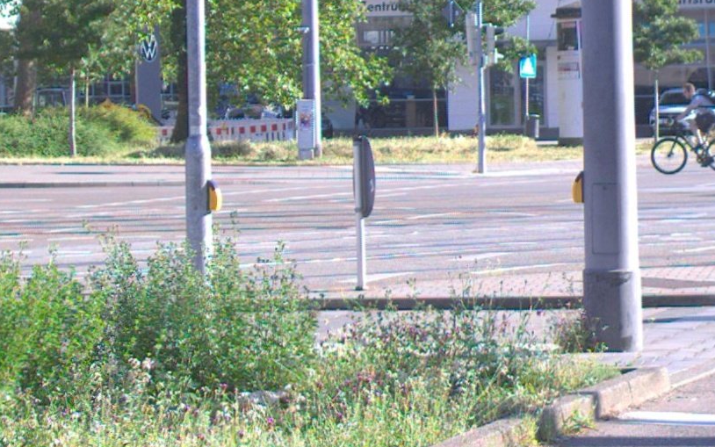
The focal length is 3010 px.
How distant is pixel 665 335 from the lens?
56.8ft

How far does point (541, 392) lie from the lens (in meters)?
13.7

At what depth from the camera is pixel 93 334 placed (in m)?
13.8

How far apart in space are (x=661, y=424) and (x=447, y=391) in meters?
1.87

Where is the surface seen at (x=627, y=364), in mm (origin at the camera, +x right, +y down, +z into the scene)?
(1490, 773, 16631)

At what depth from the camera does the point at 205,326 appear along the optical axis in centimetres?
1392

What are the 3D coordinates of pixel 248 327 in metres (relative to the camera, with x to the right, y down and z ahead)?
(-0.51, 0.48, 14.11)

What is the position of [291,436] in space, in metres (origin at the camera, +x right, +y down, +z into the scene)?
(-0.27, 0.87, 12.34)

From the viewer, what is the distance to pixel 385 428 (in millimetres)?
11649

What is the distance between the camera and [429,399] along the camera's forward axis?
1136 cm

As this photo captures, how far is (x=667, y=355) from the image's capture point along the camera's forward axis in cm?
1719

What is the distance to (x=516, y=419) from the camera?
1268cm

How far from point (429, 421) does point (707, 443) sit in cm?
190

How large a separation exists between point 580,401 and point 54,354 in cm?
237

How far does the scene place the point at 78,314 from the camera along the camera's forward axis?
1346 centimetres
